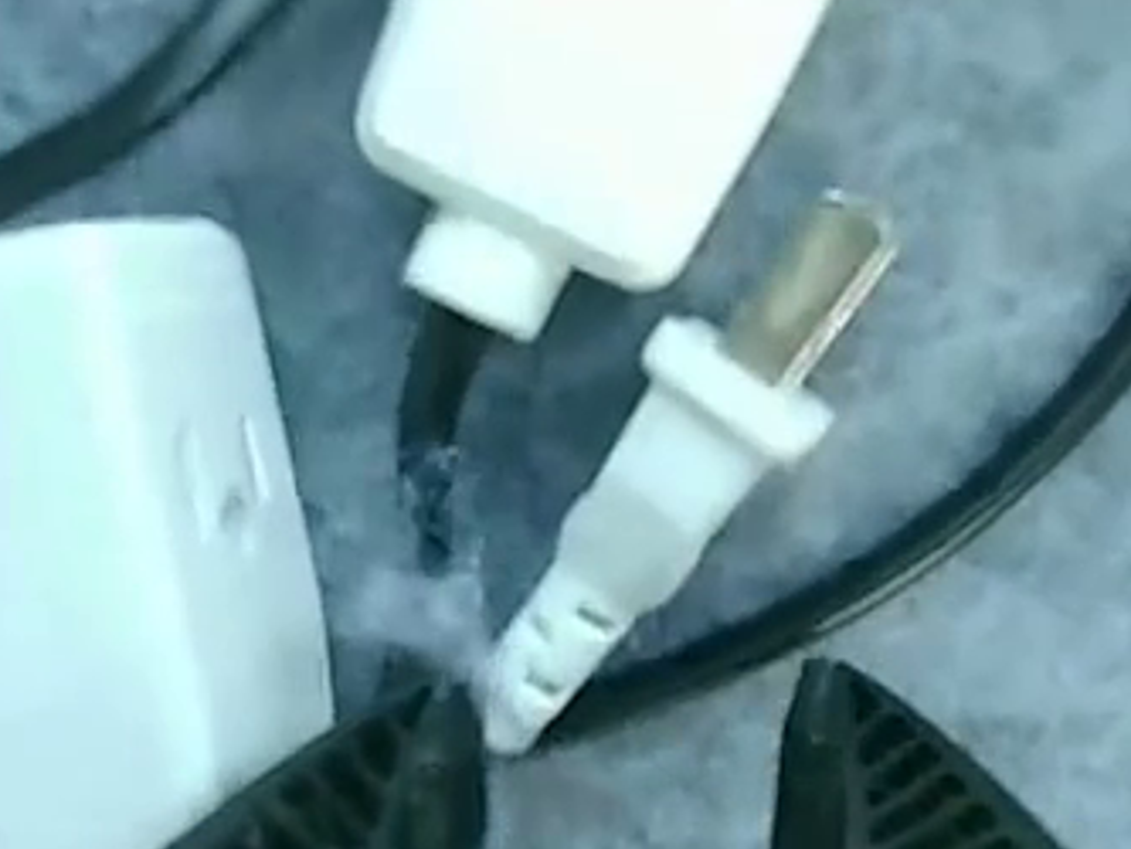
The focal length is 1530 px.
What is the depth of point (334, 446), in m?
0.133
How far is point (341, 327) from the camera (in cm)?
13.3
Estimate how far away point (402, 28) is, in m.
0.115
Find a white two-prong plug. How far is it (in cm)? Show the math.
Position in the image: (721, 416)
Edge pixels: (504, 631), (885, 230)
Apparent span = √((885 − 504)² + (631 − 230)²) = 553 px
Physical span ≈ 4.4 cm
Distance = focal length × physical span ÷ apparent span = 1530 × 4.4 ÷ 553 = 12.2 cm
